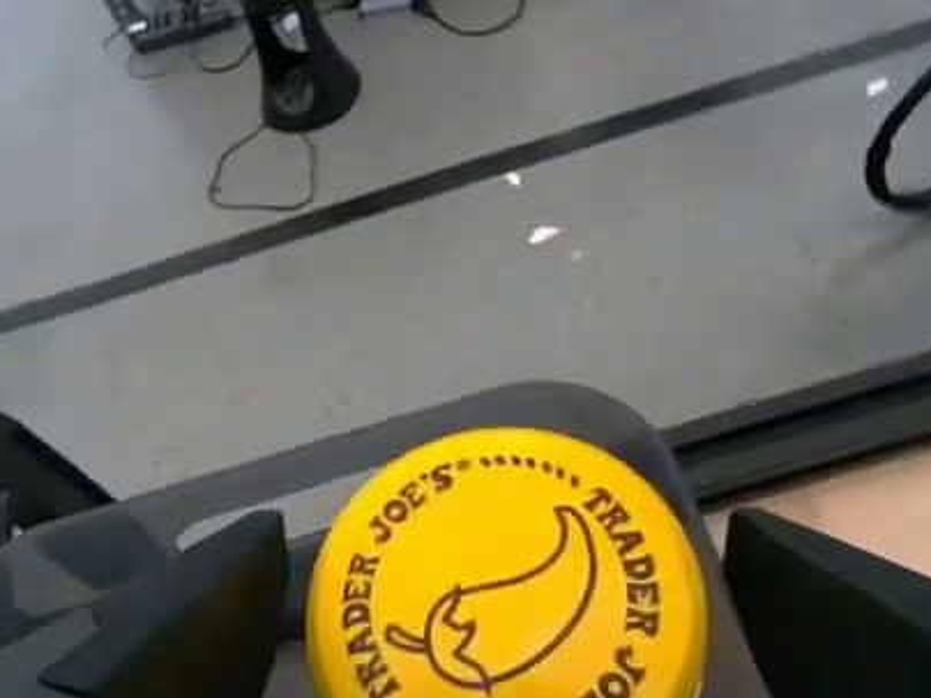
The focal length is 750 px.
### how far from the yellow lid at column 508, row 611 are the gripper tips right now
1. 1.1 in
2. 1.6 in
1.

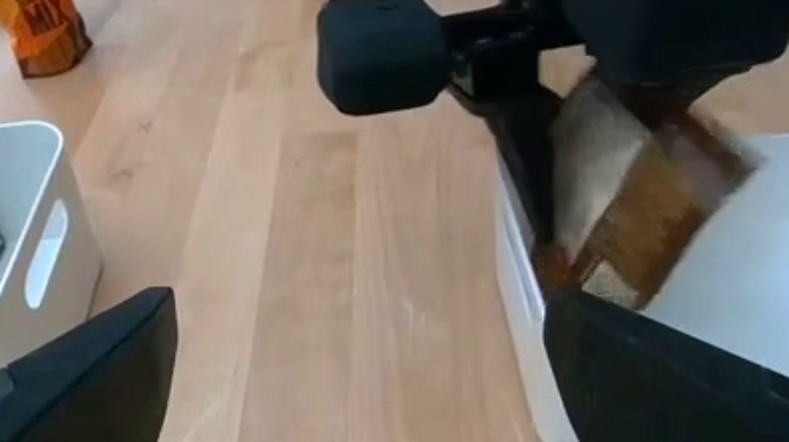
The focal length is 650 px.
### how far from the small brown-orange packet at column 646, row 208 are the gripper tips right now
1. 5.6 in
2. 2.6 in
1.

